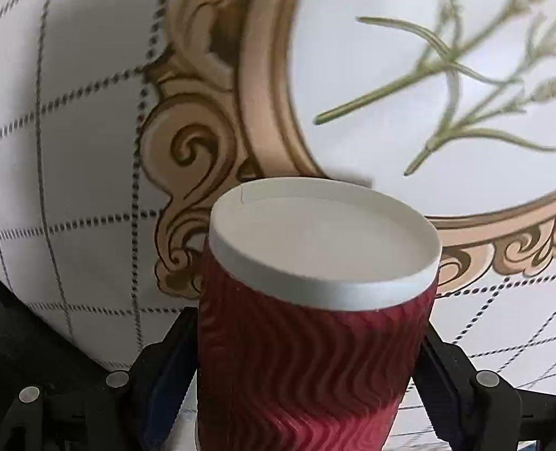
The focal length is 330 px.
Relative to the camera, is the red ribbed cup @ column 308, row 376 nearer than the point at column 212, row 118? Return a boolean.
true

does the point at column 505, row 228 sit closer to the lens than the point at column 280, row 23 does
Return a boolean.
false

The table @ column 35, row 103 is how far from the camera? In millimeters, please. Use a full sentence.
The z-distance from the camera to the table @ column 35, row 103 is 97 millimeters.

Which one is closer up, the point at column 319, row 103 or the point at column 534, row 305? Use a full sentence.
Of the point at column 319, row 103 and the point at column 534, row 305, the shallower in depth is the point at column 319, row 103.

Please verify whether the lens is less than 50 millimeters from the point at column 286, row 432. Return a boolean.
false

